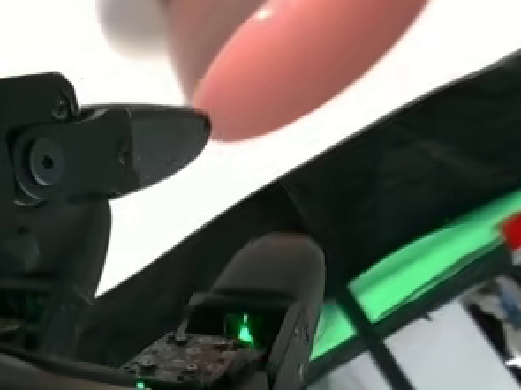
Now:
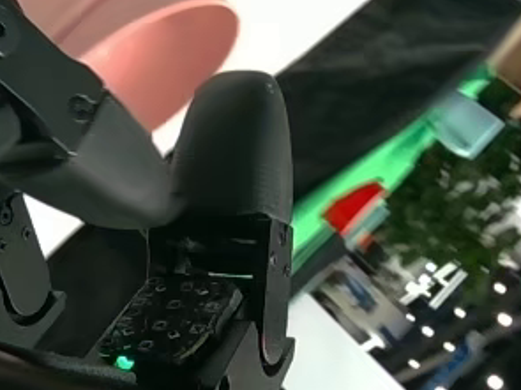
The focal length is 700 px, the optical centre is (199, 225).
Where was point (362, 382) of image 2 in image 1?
out of view
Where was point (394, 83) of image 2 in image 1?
out of view
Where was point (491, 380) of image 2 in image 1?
out of view
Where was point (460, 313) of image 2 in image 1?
out of view
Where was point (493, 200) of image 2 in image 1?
out of view
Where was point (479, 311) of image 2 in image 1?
out of view
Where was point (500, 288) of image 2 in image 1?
out of view
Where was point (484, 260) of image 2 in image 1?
out of view
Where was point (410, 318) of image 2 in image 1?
out of view
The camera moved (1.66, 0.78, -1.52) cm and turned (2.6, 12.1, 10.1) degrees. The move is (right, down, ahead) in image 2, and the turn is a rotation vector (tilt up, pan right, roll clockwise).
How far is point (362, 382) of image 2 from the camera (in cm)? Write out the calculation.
Match in image 1: out of view, so can't triangulate
Depth by eye ≈ 200.6 cm
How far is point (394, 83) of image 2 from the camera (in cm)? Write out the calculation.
Match in image 1: out of view, so can't triangulate
Depth by eye ≈ 95.5 cm
